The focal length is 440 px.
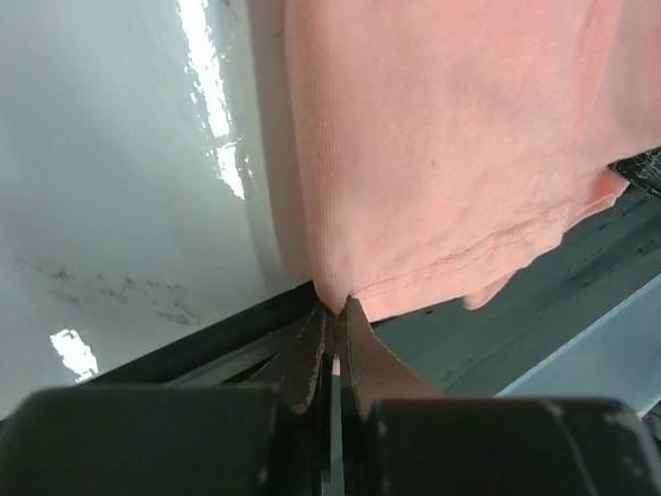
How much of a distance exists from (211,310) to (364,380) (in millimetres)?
63

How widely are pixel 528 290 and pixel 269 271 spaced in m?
0.158

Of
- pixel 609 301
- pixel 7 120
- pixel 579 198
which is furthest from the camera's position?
pixel 609 301

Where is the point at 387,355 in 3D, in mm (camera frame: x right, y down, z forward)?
(13, 23, 96)

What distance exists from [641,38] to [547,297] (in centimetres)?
13.8

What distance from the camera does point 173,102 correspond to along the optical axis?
95mm

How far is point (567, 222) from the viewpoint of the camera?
0.653 feet

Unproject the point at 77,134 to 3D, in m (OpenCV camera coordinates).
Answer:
(-0.050, -0.023, 0.088)

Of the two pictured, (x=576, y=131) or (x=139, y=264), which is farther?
(x=576, y=131)

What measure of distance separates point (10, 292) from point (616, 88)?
0.211 m

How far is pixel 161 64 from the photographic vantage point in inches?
3.55

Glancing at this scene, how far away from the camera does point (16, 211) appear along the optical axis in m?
0.089

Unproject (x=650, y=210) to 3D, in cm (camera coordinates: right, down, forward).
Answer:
(20.5, -2.4, 27.4)

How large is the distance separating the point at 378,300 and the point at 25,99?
113 mm

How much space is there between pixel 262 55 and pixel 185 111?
0.85 inches

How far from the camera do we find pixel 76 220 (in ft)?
0.314

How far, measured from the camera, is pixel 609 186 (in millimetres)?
211

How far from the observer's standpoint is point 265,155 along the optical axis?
0.113 m

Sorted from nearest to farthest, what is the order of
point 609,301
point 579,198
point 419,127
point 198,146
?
1. point 198,146
2. point 419,127
3. point 579,198
4. point 609,301

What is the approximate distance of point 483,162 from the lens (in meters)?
0.146

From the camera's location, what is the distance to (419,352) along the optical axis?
0.198m

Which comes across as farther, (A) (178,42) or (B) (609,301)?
(B) (609,301)

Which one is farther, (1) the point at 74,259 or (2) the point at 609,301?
(2) the point at 609,301
